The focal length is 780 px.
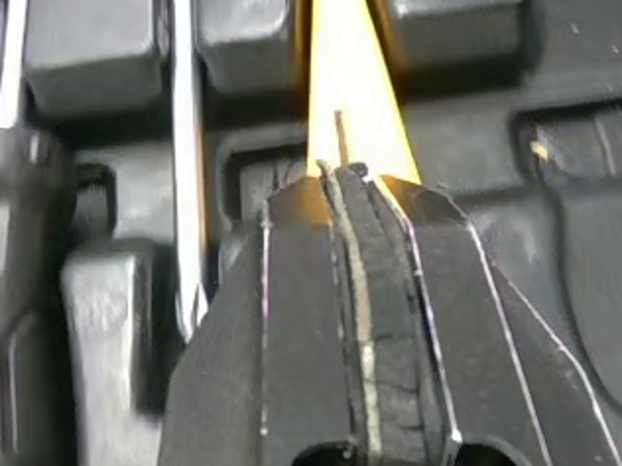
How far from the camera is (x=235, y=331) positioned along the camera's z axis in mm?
64

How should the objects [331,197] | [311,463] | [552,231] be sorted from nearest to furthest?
[311,463] < [331,197] < [552,231]

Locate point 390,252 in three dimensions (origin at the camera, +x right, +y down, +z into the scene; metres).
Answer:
(0.007, 0.002, 0.070)

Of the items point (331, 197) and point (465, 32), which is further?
point (465, 32)

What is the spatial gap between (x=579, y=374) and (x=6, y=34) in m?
0.102

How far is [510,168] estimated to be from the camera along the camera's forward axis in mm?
116

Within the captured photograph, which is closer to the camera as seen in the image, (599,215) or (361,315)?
(361,315)

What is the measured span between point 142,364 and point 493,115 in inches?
2.52

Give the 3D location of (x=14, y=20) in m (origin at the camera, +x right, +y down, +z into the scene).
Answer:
(-0.047, -0.034, 0.123)

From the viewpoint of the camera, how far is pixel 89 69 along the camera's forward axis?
0.389 ft

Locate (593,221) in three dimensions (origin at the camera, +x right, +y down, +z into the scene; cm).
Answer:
(4.1, -0.2, 11.2)

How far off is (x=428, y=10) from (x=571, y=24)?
0.026 meters

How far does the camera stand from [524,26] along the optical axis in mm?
117

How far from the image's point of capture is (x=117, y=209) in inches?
4.63

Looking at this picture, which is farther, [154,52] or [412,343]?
[154,52]

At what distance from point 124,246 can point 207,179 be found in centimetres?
1.7

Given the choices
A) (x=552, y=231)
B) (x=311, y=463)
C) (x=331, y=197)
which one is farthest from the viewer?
(x=552, y=231)

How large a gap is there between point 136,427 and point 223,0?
0.210 feet

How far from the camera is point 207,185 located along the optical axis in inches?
4.60

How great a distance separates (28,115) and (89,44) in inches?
0.59

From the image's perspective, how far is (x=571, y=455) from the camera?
0.188 ft

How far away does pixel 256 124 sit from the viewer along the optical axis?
0.122 m

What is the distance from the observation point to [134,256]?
0.107 m
